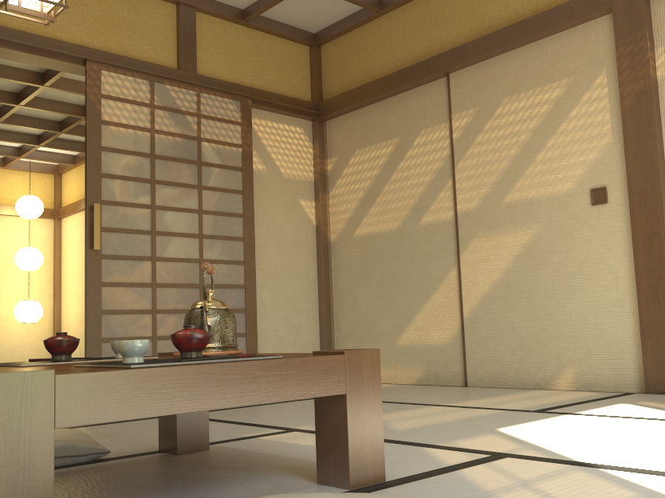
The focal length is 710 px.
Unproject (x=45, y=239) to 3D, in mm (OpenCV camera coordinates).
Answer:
(-4185, -140, 10375)

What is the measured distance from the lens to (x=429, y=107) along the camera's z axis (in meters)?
5.26

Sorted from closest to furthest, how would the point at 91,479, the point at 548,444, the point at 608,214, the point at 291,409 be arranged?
the point at 91,479 → the point at 548,444 → the point at 291,409 → the point at 608,214

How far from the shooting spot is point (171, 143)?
506 centimetres

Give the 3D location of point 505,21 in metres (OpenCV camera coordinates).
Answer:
(1.17, -1.53, 4.75)

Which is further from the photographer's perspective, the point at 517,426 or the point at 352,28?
the point at 352,28

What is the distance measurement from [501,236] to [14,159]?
24.5 ft

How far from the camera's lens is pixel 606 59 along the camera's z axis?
165 inches

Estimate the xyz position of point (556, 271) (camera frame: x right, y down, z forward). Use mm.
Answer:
(1391, 139, 4380)

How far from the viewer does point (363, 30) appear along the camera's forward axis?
580 centimetres

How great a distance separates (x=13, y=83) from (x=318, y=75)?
3.28 meters

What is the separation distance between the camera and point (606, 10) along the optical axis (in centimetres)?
416

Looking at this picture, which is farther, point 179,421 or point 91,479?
point 179,421

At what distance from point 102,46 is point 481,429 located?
371 centimetres

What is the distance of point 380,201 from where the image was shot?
560cm

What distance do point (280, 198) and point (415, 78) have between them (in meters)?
1.45

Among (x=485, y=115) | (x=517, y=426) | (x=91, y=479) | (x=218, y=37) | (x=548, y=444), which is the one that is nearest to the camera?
(x=91, y=479)

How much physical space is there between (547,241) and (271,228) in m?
2.23

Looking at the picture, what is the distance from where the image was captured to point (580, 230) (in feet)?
14.0

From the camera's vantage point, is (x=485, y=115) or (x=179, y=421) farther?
(x=485, y=115)

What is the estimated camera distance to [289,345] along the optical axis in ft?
18.6

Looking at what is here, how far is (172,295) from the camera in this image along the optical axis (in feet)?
16.2

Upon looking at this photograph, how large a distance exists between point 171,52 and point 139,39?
261mm
